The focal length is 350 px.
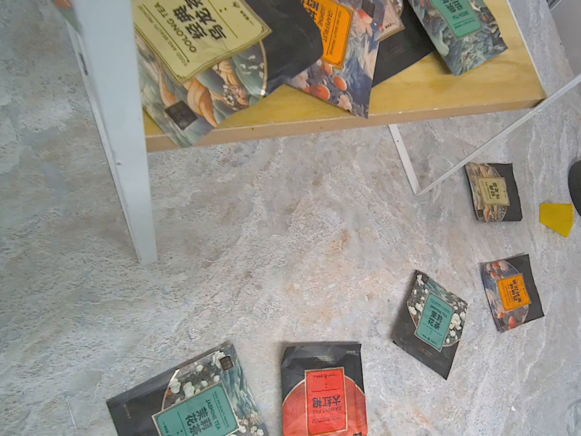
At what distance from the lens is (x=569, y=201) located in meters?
0.468

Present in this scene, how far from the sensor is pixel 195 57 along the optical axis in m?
0.161

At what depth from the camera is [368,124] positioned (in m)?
0.194

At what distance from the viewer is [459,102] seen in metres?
0.210

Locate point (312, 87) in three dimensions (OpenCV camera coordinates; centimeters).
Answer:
(1.3, -5.8, 17.7)

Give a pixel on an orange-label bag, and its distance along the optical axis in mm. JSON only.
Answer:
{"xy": [330, 26], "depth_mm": 188}

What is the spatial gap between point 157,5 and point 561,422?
1.689ft

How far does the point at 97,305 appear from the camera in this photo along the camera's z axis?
0.892 ft

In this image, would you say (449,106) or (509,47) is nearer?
(449,106)

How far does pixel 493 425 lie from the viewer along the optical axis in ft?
1.038

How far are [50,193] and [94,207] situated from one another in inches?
1.06

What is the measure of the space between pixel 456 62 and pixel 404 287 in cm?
20.7

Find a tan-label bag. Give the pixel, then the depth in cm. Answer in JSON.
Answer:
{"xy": [201, 20], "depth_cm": 16.7}

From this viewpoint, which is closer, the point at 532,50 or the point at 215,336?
the point at 215,336

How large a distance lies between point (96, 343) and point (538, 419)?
17.51 inches

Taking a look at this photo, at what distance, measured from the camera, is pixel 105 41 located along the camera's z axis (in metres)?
0.105

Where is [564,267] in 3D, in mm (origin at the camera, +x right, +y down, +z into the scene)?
(384, 63, 421)

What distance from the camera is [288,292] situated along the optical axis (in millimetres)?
309

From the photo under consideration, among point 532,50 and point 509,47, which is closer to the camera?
point 509,47
